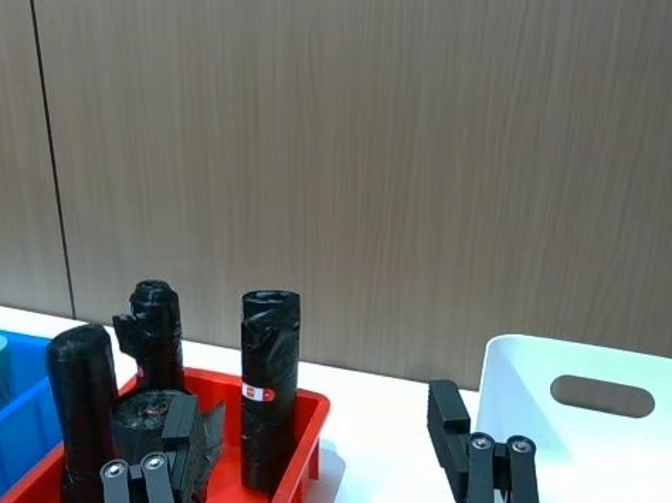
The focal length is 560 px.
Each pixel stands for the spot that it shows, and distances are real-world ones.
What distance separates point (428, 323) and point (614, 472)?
0.210 m

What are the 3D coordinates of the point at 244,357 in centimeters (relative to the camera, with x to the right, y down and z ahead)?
(-7.1, 8.2, 43.2)

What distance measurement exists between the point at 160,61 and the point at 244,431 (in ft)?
1.281

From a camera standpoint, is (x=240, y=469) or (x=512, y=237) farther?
(x=512, y=237)

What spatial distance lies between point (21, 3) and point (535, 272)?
62.5 cm

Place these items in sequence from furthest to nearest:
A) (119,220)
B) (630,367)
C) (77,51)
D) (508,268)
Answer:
1. (119,220)
2. (77,51)
3. (508,268)
4. (630,367)

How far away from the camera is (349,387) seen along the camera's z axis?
2.027 feet

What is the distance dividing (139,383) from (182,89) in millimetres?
311

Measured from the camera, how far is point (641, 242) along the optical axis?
20.62 inches

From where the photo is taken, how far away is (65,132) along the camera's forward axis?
639 mm

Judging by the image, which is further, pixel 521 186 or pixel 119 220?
pixel 119 220

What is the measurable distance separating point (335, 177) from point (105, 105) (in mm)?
279

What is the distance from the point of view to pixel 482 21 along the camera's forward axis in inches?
19.44

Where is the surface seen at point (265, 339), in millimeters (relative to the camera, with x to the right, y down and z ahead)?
(-53, 66, 419)

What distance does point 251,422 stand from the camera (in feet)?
1.431

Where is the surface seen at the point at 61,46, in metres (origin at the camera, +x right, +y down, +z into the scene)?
(-0.311, -0.233, 0.603)

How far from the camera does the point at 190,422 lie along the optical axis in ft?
0.481

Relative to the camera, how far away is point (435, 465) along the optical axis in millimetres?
507

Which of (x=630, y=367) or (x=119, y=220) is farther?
(x=119, y=220)

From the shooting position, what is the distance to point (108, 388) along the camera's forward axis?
36.8cm

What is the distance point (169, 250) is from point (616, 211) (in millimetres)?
474

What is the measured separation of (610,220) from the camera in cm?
52.4

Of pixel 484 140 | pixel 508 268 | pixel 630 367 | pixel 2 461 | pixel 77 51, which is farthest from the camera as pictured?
pixel 77 51
